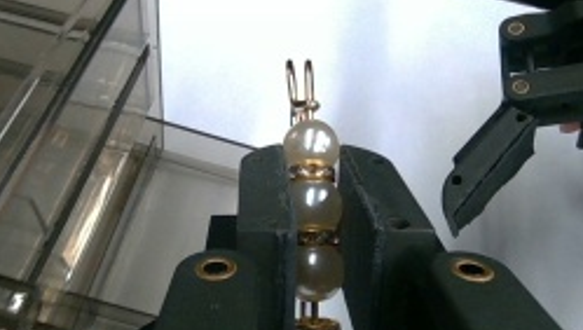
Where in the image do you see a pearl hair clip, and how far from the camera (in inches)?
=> <310, 216>, 4 inches
